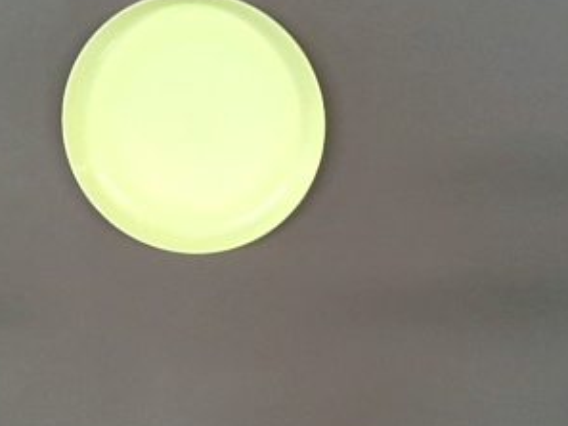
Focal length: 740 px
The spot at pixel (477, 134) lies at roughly 21.6 in from the camera.
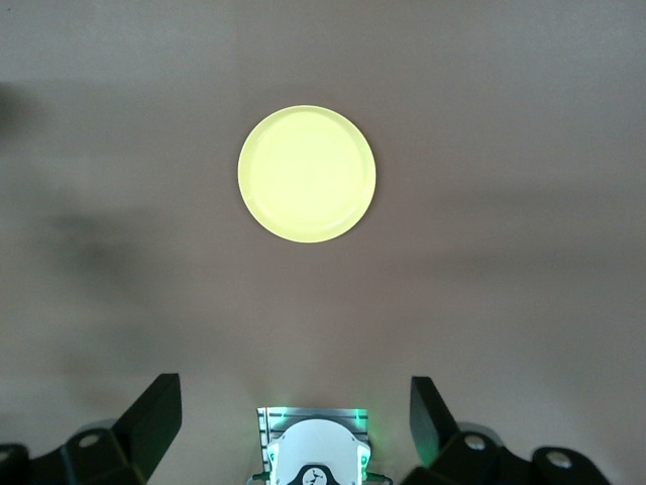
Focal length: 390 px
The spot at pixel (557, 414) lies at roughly 26.5 in from the camera.
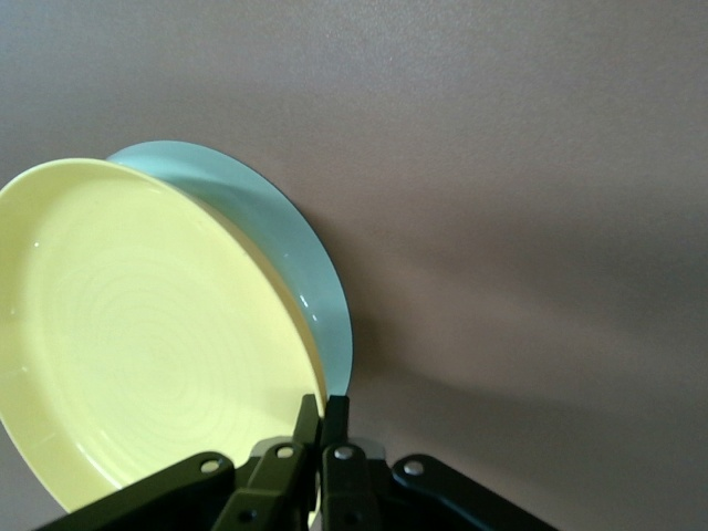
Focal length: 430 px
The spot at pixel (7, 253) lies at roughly 7.7 in from the camera.
